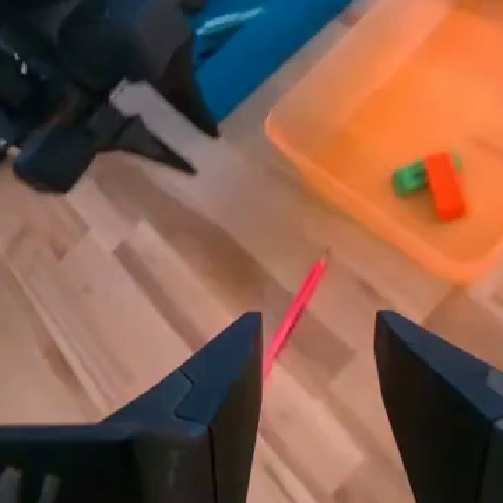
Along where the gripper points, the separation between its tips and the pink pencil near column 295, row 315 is 20.4 cm.
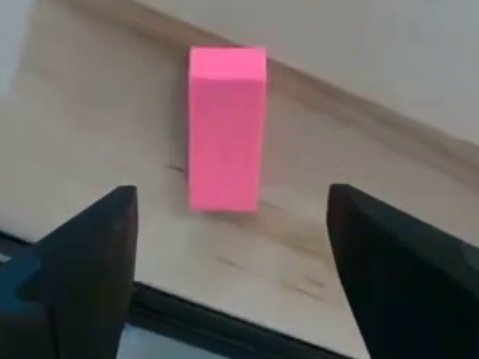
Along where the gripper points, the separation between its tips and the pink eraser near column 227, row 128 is 3.0 cm.
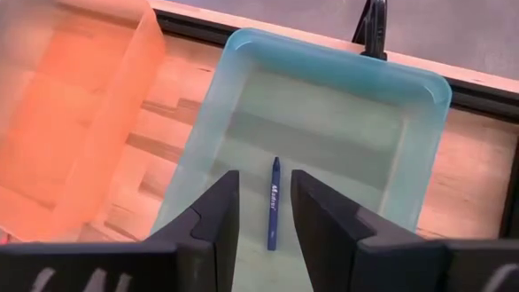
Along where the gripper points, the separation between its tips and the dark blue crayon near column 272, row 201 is 14.3 cm.
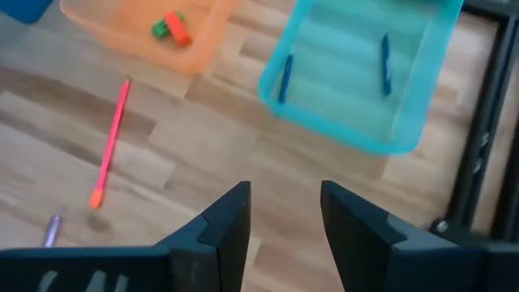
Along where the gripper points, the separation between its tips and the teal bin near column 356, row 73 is 28.8 cm.
